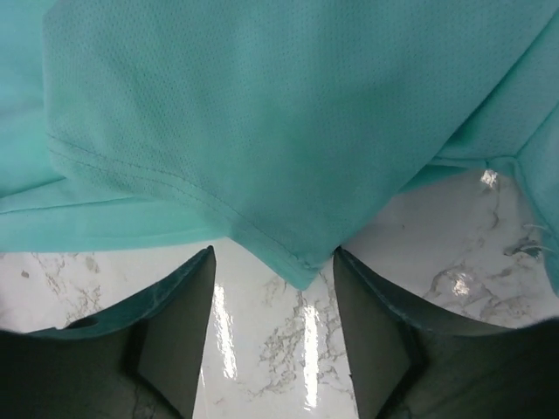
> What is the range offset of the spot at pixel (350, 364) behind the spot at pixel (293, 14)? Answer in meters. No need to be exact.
About 0.02 m.
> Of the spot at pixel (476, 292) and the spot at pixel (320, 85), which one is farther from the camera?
The spot at pixel (476, 292).
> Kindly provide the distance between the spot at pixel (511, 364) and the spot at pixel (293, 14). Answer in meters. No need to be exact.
About 0.10 m.
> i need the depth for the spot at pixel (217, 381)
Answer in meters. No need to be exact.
About 0.23 m.
